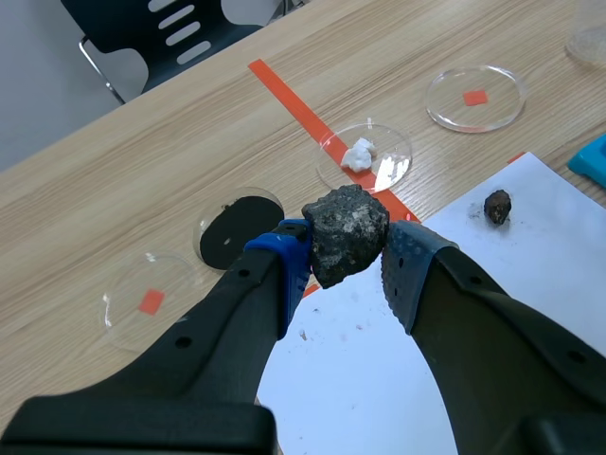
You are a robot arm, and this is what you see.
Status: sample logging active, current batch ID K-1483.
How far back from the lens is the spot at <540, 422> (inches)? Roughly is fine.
~2 inches
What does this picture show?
A gripper holds a dark grey rock-like lump above a light wooden table with white paper, several round clear dishes and a smaller dark lump.
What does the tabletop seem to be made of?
It seems to be made of light wood or a wood-look laminate.
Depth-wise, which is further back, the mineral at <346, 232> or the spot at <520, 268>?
the spot at <520, 268>
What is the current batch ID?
The current batch ID is K-1483.
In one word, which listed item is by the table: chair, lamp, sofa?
Chair
